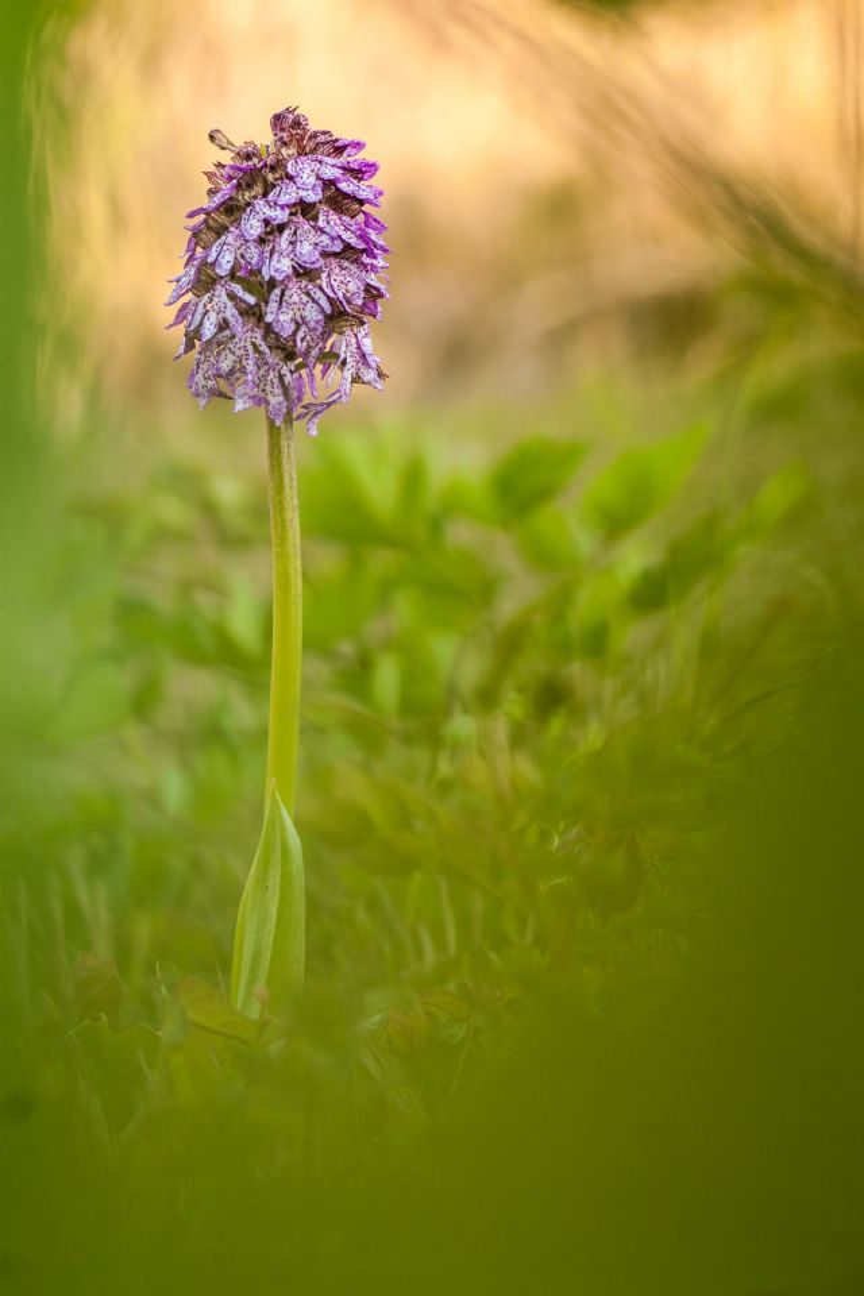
How long is the green leaf located at x=272, y=918 physically? Report lengths in centimetres. Number only.
7.0

Exceeds 4.6 centimeters in width: the green leaf located at x=272, y=918?
No.

Let me know the depth of the green leaf located at x=272, y=918. Report lengths in centimetres. Number only.
58.5

